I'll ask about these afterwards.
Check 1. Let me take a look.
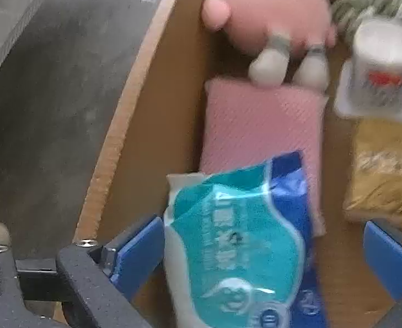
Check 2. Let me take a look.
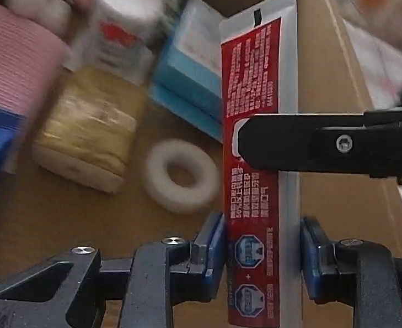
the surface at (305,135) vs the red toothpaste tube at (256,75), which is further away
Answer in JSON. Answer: {"answer": "red toothpaste tube at (256,75)"}
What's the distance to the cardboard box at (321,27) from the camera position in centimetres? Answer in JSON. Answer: {"answer_cm": 27.1}
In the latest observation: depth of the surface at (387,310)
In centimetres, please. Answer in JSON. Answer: {"answer_cm": 6.8}
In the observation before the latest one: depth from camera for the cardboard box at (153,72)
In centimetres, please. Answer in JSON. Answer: {"answer_cm": 21.7}
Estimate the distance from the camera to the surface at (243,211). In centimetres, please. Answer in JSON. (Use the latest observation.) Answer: {"answer_cm": 12.3}
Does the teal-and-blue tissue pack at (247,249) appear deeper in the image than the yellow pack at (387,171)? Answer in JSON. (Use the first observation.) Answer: {"answer": false}
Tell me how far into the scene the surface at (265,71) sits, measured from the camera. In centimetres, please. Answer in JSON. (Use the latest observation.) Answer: {"answer_cm": 12.9}
